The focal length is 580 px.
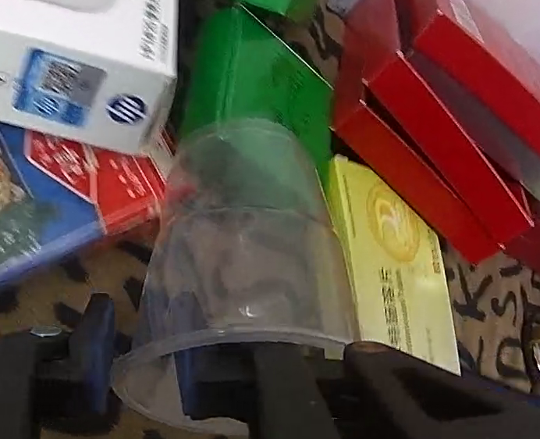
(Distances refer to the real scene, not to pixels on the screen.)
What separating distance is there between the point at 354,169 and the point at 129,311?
4.24 inches

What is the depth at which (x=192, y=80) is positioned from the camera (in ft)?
0.63

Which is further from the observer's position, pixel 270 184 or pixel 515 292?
pixel 515 292

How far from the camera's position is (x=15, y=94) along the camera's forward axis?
131mm

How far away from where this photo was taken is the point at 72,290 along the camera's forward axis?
16.5 cm

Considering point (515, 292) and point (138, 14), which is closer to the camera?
point (138, 14)

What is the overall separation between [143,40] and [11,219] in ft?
0.19

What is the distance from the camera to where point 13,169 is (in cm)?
14.6

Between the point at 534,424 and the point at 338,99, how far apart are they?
7.34 inches

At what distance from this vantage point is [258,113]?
0.620ft

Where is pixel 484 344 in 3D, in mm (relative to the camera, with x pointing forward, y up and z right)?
(282, -65, 113)

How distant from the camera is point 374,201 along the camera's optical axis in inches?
9.15

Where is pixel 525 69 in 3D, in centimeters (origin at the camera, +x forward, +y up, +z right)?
(26.1, 6.9, 13.0)

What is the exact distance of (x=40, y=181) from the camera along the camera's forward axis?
0.491ft

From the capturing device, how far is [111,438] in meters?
0.16

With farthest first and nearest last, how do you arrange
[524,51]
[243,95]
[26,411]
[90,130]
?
[524,51], [243,95], [90,130], [26,411]

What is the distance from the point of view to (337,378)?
0.305 feet

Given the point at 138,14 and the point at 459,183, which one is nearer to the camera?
the point at 138,14

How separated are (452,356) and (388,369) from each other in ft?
0.51

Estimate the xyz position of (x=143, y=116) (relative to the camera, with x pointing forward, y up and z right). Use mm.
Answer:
(144, 26, -32)

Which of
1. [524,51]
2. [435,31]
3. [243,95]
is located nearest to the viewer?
[243,95]

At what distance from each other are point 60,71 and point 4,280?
0.180 ft

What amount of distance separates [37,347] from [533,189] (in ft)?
0.79
